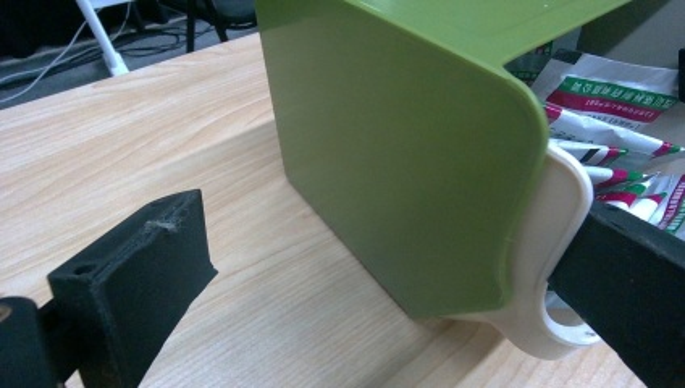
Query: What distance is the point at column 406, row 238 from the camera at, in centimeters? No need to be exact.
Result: The depth is 13 centimeters.
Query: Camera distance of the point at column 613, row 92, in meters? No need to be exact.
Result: That's 0.15 meters.
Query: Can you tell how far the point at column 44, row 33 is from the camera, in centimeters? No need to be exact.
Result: It's 156 centimeters away.
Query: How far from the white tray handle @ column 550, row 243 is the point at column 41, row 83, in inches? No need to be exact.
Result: Around 79 inches, point to point.
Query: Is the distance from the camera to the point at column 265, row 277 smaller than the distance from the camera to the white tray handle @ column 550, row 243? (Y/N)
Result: N
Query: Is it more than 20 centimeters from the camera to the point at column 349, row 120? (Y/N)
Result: N
